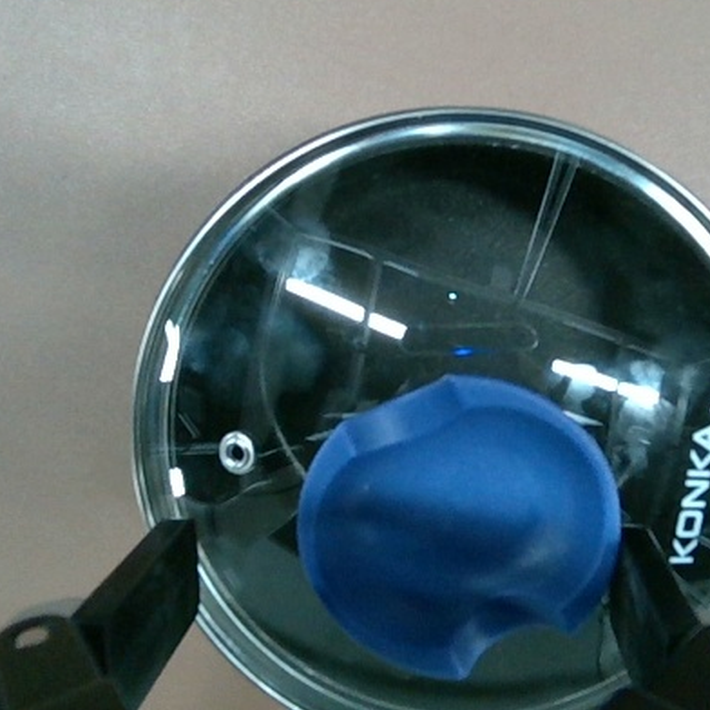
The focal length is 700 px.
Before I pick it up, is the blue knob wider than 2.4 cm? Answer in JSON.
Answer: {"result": true}
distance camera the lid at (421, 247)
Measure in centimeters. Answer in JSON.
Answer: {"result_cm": 19.5}
